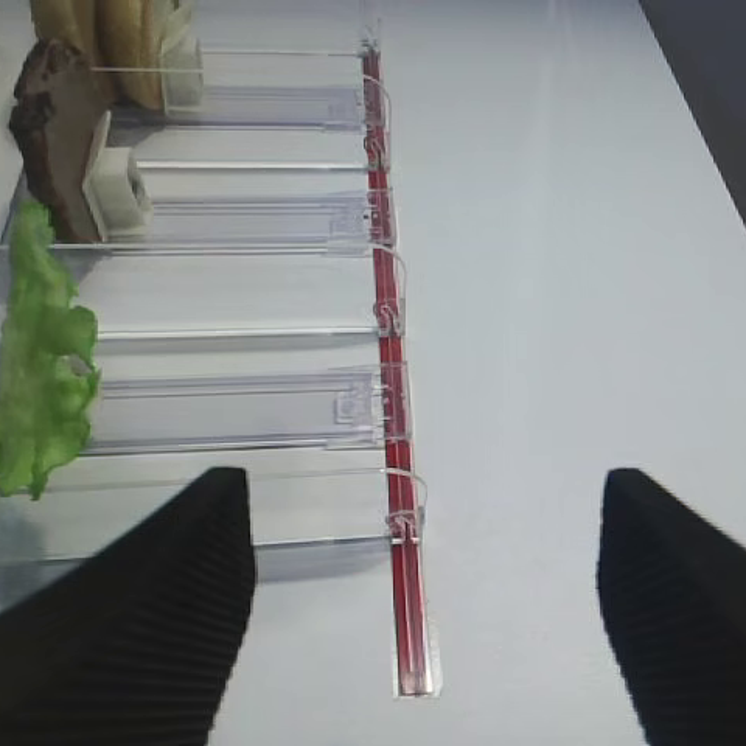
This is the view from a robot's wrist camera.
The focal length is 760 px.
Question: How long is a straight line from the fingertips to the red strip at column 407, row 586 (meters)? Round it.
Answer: The distance separating the red strip at column 407, row 586 from the fingertips is 0.18 m.

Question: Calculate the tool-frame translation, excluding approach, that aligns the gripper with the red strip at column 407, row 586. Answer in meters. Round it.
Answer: The sideways and vertical offset from the gripper's axis to the red strip at column 407, row 586 is 0.01 m to the left and 0.12 m down.

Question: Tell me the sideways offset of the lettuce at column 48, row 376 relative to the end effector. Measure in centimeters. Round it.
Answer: Taken left-right from the claw, the lettuce at column 48, row 376 is located 12 cm to the left.

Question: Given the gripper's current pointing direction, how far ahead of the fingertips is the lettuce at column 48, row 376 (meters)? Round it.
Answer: The remaining forward travel before the fingers are even with the lettuce at column 48, row 376 is 0.12 m.

